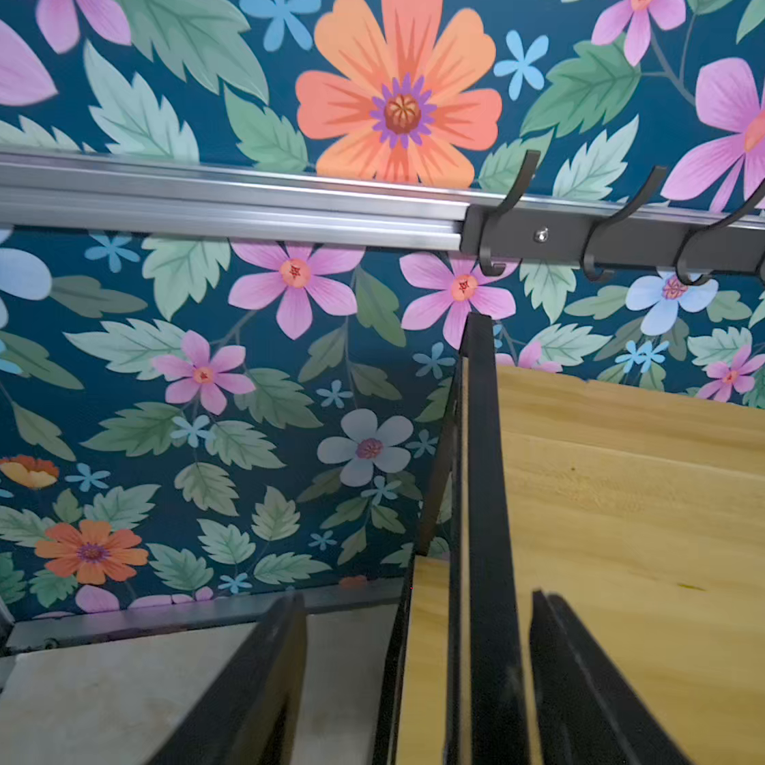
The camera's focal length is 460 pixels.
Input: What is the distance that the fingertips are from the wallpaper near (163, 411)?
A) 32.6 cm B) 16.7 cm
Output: A
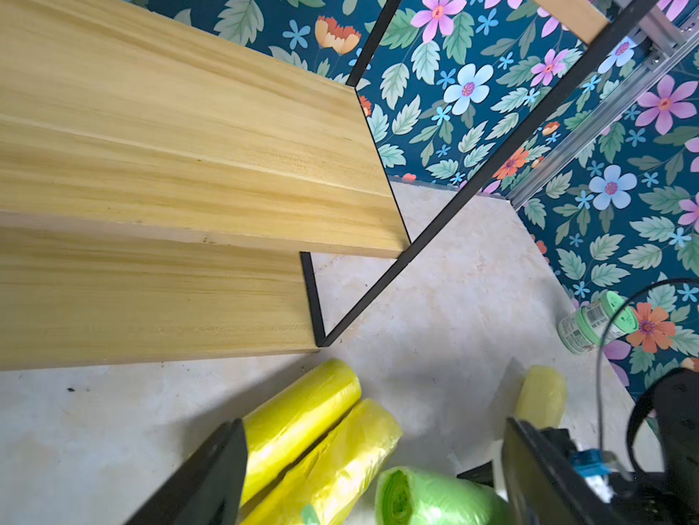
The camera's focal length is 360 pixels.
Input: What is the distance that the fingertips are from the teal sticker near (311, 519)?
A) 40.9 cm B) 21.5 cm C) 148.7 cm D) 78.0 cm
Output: B
